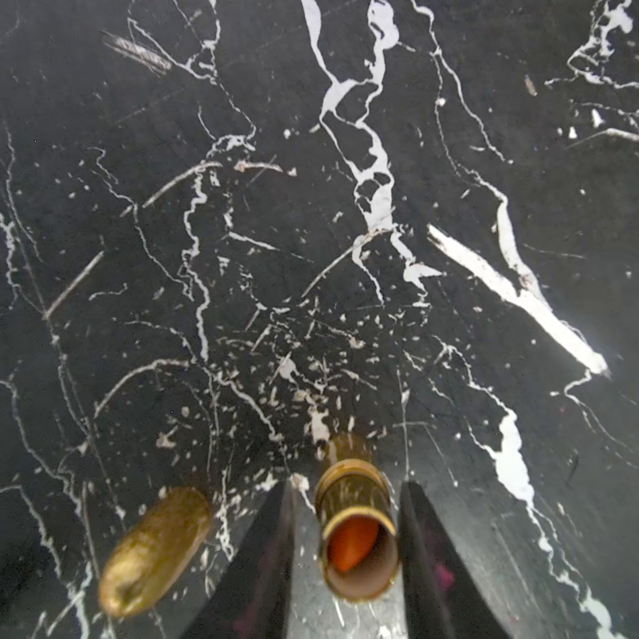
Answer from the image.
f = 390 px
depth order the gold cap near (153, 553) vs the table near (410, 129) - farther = table
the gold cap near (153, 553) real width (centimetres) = 2
